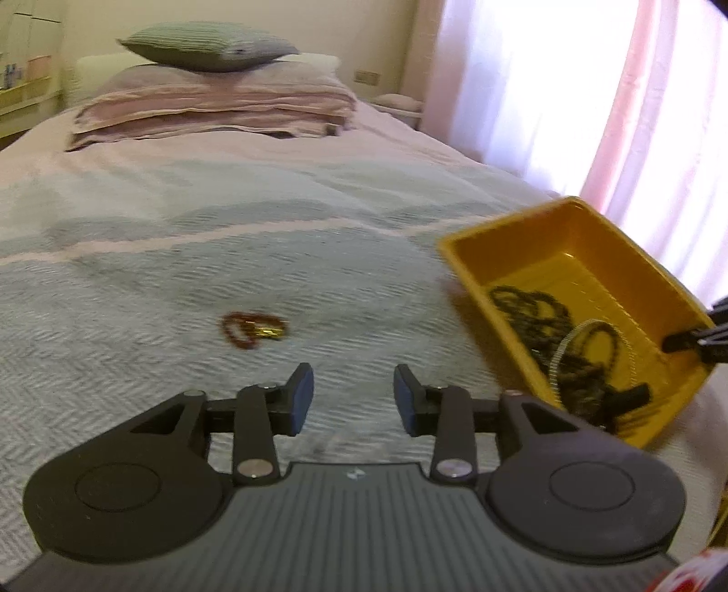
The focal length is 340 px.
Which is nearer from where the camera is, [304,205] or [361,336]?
[361,336]

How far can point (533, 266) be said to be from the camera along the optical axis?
1.195 ft

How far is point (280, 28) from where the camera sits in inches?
56.99

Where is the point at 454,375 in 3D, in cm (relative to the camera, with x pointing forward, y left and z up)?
(25.1, -7.6, -6.6)

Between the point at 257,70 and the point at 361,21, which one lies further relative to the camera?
the point at 361,21

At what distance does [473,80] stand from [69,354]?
1.855 meters

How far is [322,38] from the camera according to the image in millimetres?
1587

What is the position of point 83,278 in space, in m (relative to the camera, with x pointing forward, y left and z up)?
(0.248, 0.261, 0.011)

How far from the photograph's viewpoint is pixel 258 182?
0.439 metres

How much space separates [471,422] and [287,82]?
887mm

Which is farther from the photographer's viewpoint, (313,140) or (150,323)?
(313,140)

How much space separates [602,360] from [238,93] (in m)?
0.860

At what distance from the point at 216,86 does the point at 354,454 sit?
2.669ft

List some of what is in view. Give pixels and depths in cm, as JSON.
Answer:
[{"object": "grey herringbone bedspread", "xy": [137, 283], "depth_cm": 26.2}]

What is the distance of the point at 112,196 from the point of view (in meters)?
0.367

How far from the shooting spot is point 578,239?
34.8cm

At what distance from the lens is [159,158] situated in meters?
0.508

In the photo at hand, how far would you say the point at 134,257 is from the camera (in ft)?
0.937
